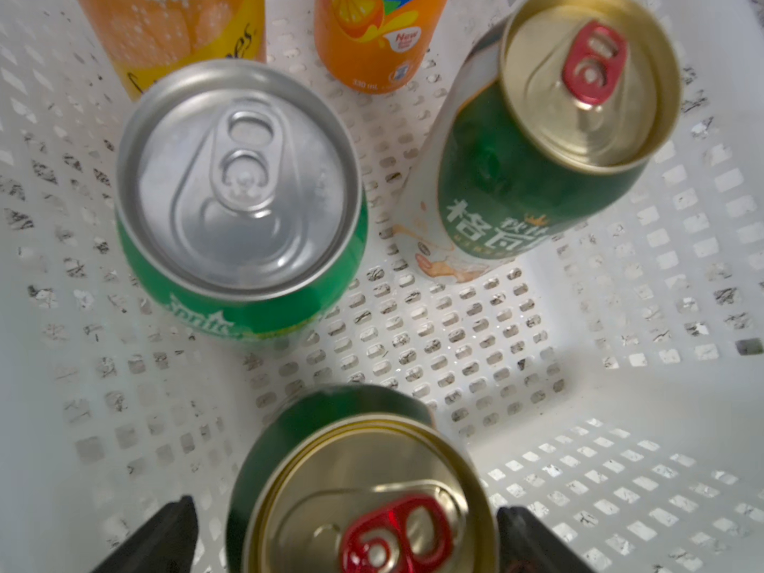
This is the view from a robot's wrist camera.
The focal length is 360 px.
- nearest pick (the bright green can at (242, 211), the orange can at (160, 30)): bright green can
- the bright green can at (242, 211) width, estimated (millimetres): 52
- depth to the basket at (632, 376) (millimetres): 192
